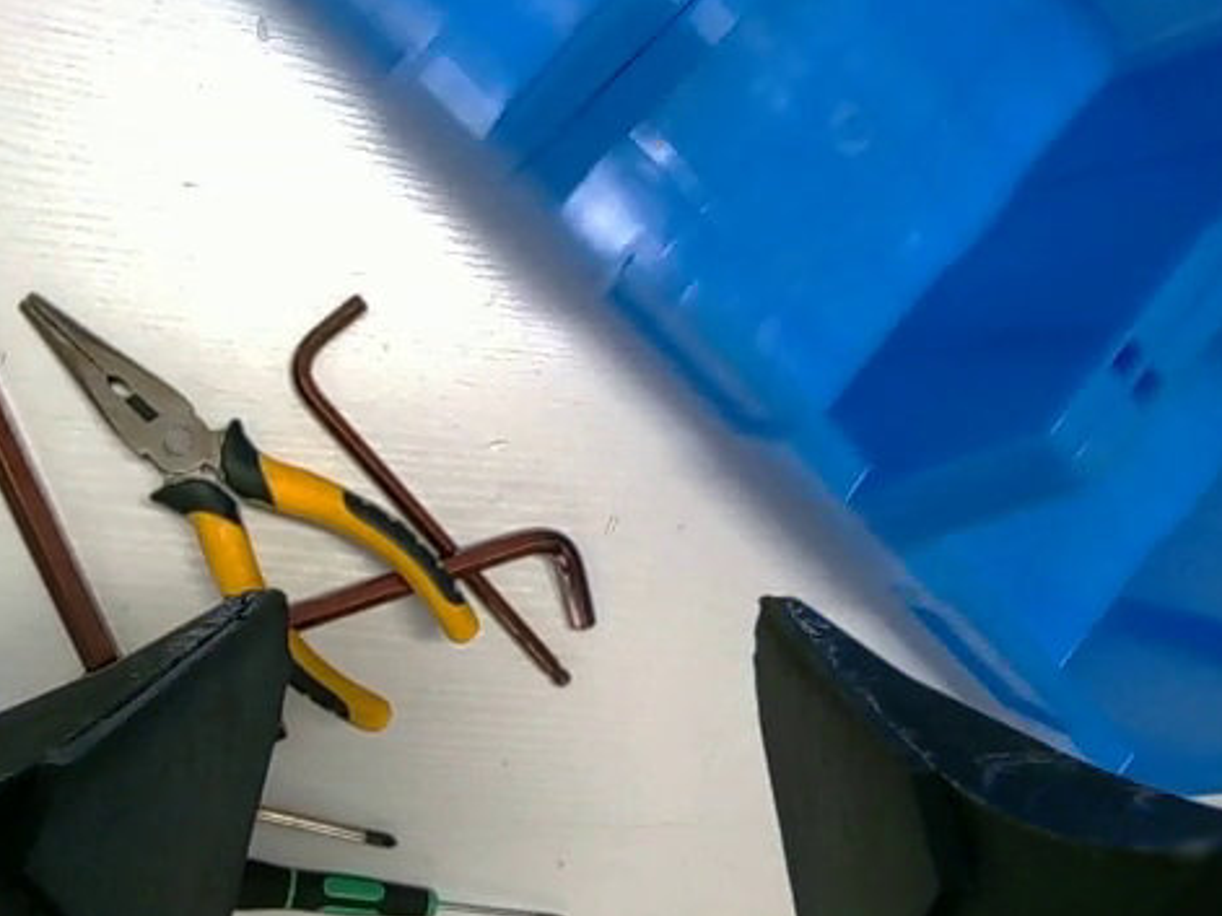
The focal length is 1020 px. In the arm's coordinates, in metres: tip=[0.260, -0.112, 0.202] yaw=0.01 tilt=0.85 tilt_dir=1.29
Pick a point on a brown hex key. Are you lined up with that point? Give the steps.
Brown hex key: pixel (333, 421)
Going straight down, the gripper lands at: (367, 516)
Gap right in the image ≈ -0.008 m
Gap up in the image ≈ 0.029 m
Image right, in the arm's axes = (cos(yaw), sin(yaw)) = (cos(0.01), sin(0.01)) = (1.000, 0.010)
Image up, in the arm's axes = (-sin(yaw), cos(yaw)) = (-0.010, 1.000)
Move = gap right × image right + gap up × image up = -0.008 × (1.000, 0.010) + 0.029 × (-0.010, 1.000) = (-0.008, 0.029) m
Target = tip + move = (0.260, -0.112) + (-0.008, 0.029) = (0.252, -0.083) m
Length of the move = √((-0.008)² + 0.029²) = 0.030 m
Lined up (within 0.02 m)? 0.030 ≥ 0.02, so no
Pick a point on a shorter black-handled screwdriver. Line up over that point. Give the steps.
Shorter black-handled screwdriver: pixel (271, 883)
Going straight down, the gripper lands at: (367, 516)
Gap right in the image ≈ -0.030 m
Gap up in the image ≈ -0.120 m
Image right, in the arm's axes = (cos(yaw), sin(yaw)) = (cos(0.01), sin(0.01)) = (1.000, 0.010)
Image up, in the arm's axes = (-sin(yaw), cos(yaw)) = (-0.010, 1.000)
Move = gap right × image right + gap up × image up = -0.030 × (1.000, 0.010) + (-0.120) × (-0.010, 1.000) = (-0.029, -0.120) m
Target = tip + move = (0.260, -0.112) + (-0.029, -0.120) = (0.231, -0.232) m
Length of the move = √((-0.029)² + (-0.120)²) = 0.123 m
Already lined up (within 0.02 m)? 0.123 ≥ 0.02, so no
